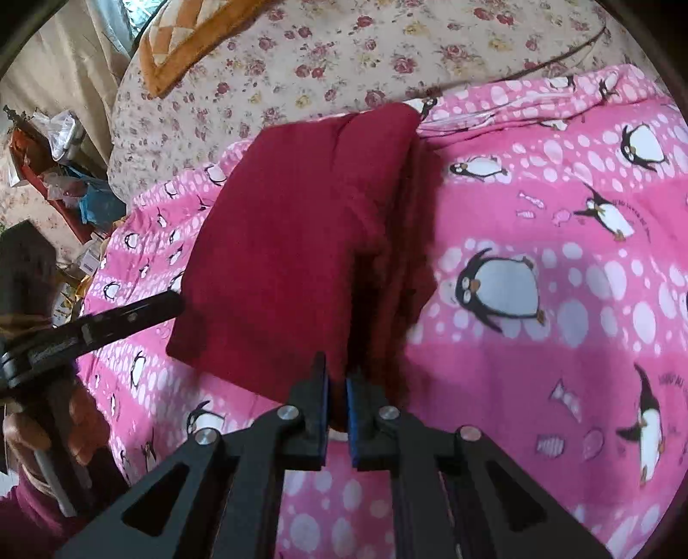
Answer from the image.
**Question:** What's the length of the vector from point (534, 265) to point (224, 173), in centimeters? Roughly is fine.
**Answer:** ~41 centimeters

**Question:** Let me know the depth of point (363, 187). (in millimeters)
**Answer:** ~137 millimeters

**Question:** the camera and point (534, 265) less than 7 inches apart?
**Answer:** yes

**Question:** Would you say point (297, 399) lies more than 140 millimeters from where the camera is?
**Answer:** no

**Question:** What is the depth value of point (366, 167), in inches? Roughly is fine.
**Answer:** ~6 inches

